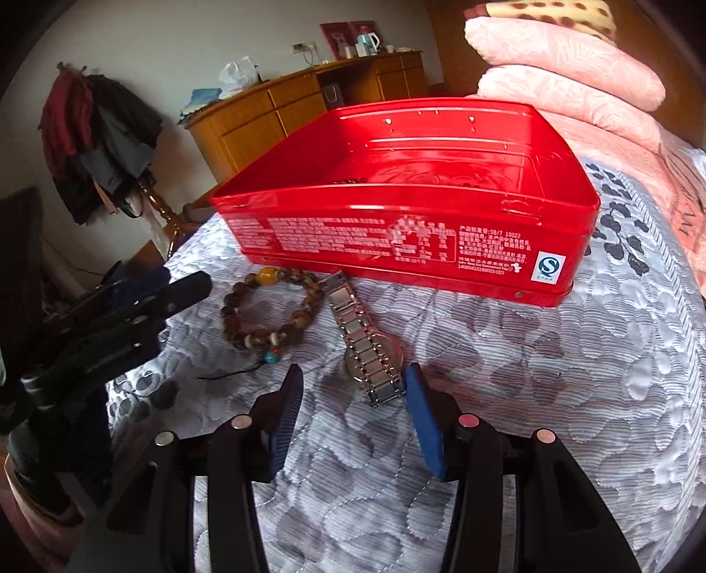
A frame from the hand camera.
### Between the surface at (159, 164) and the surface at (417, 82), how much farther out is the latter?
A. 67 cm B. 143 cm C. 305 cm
A

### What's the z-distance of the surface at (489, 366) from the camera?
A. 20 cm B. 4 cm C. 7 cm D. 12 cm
D

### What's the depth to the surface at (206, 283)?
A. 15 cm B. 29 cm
A

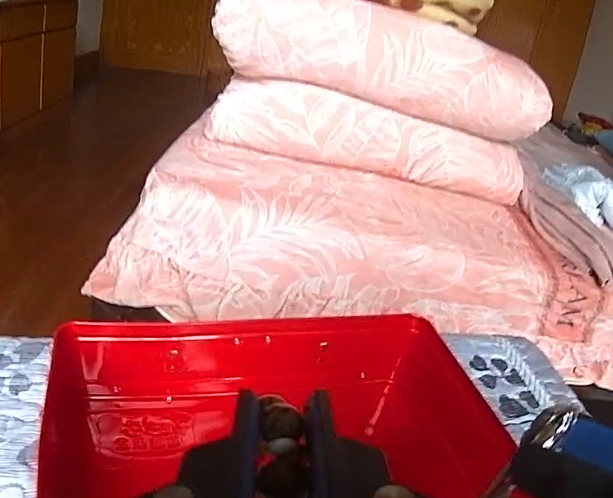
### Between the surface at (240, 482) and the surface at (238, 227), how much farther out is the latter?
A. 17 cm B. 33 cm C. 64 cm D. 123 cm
C

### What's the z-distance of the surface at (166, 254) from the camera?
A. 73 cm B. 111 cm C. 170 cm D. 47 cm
A

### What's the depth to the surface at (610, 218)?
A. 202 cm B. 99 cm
B

